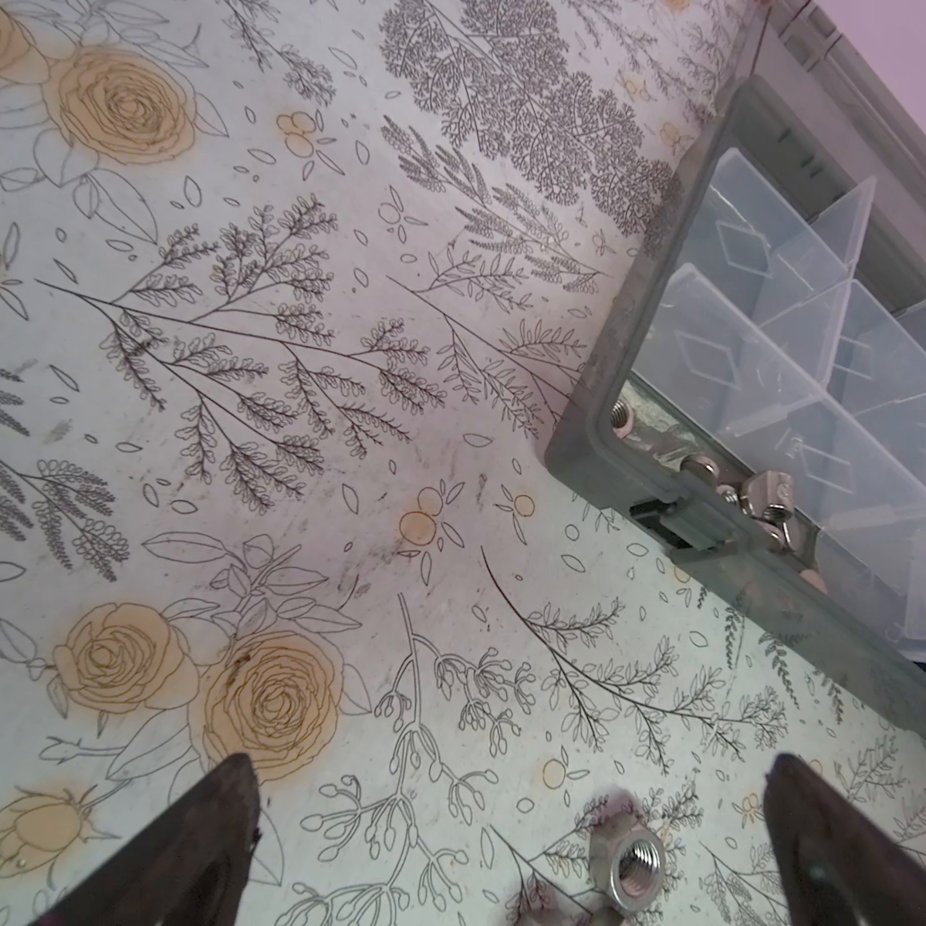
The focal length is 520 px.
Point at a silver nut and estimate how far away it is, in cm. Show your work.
Location: (625, 856)
Edge pixels: (597, 888), (656, 836)
Apparent size = √((656 - 597)² + (888 - 836)²) = 79 px
Real size ≈ 2.6 cm
Depth = focal length × real size / apparent size = 520 × 2.6 / 79 = 17.1 cm
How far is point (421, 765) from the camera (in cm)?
16.6
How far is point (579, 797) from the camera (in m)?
0.186
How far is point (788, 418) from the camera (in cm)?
21.1
